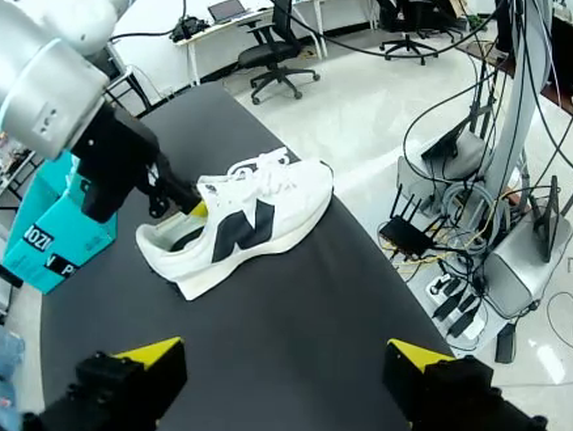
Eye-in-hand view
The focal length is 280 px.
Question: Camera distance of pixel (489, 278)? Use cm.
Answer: Around 76.4 centimeters.

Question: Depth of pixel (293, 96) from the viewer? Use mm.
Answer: I'd estimate 2288 millimeters.

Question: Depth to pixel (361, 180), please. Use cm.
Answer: Its depth is about 149.1 centimeters.

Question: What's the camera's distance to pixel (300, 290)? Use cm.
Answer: I'd estimate 34.5 centimeters.

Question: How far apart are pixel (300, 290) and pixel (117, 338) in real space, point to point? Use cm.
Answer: Estimated: 31.5 centimeters.

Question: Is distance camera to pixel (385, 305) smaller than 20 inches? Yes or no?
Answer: yes

